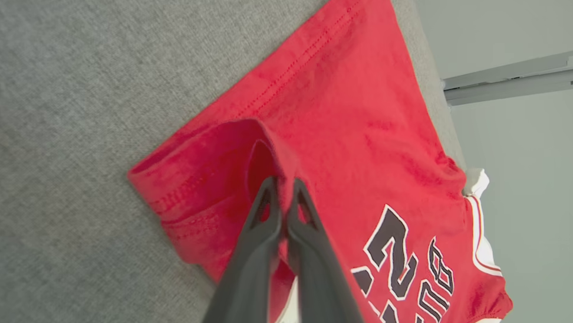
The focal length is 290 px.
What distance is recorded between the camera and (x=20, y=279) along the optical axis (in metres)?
0.089

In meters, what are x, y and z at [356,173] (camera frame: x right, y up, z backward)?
(0.048, -0.008, -0.200)

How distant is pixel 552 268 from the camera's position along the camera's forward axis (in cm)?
84.4

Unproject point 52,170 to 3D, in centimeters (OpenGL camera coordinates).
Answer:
(-8.1, -0.3, -9.4)

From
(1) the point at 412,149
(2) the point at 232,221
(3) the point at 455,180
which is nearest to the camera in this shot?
(2) the point at 232,221

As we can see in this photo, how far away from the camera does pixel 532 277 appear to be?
2.949 ft

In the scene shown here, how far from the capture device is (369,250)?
8.15 inches

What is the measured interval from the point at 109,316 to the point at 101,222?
38 millimetres

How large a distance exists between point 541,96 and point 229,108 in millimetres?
748

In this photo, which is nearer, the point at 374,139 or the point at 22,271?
the point at 22,271

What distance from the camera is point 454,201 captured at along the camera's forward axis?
29.7cm

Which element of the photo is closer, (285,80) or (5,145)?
(5,145)

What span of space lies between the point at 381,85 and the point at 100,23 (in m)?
0.179

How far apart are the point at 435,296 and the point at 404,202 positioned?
10.7 cm

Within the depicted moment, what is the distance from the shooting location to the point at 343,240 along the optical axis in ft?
0.619

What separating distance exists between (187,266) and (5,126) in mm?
84

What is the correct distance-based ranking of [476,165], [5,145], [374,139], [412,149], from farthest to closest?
[476,165]
[412,149]
[374,139]
[5,145]

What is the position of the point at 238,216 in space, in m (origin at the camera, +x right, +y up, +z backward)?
(-0.021, -0.024, -0.124)

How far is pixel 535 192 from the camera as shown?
74.2 cm

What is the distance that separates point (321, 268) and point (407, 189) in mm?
198

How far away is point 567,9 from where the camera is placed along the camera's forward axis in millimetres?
501

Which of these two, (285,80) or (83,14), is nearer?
(83,14)

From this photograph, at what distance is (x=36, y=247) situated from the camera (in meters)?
0.091
